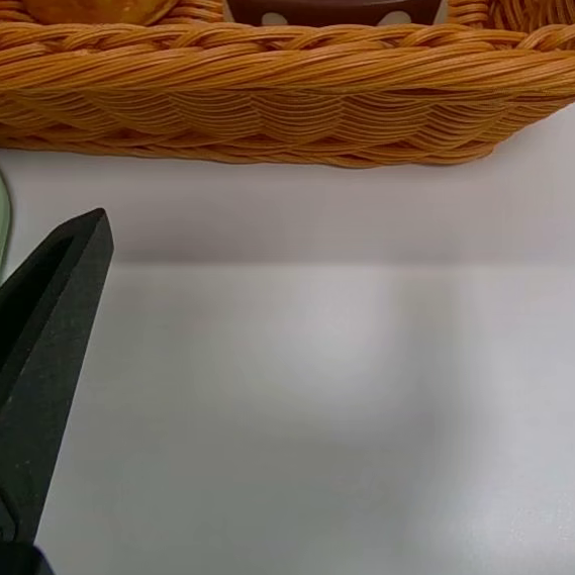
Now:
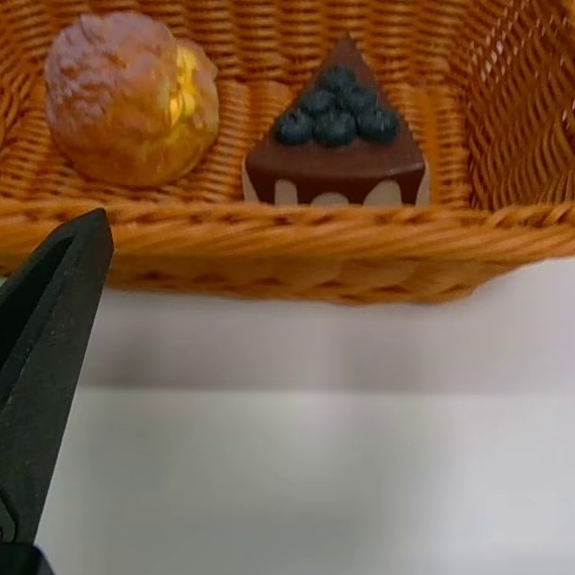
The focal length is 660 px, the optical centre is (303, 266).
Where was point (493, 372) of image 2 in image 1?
[513, 241]
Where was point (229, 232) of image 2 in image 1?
[203, 59]
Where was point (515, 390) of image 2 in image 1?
[538, 261]
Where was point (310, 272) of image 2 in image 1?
[305, 124]
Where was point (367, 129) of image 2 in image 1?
out of view
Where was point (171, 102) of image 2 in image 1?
out of view
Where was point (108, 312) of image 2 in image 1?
[76, 180]
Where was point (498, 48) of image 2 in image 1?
out of view
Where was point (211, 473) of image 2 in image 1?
[196, 354]
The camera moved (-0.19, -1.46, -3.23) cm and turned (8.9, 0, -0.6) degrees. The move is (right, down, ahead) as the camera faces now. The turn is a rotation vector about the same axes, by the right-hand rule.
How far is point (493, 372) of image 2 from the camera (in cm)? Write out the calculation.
In image 1: (513, 241)
Lens distortion: small
Without the rotation = (513, 241) rotated by (-8.9, 0, 0.6) degrees = (514, 346)
Parallax in y = 346 - 372 = -26 px
Pixels from centre = 346 - 266 = 80 px
Depth = (focal length · move down - pixels from centre · move ahead) / parallax = (660 · (-1.46) - 80 · (-3.23)) / (-26) = (-963.6 - (-258.4)) / (-26) = -705.2 / (-26) = 27.1 cm
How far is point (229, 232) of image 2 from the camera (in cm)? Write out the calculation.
In image 1: (203, 59)
Lens distortion: small
Without the rotation = (203, 59) rotated by (-8.9, 0, 0.6) degrees = (208, 166)
Parallax in y = 166 - 232 = -66 px
Pixels from centre = 166 - 266 = -100 px
Depth = (focal length · move down - pixels from centre · move ahead) / parallax = (660 · (-1.46) - (-100) · (-3.23)) / (-66) = (-963.6 - 323) / (-66) = -1286.6 / (-66) = 19.5 cm
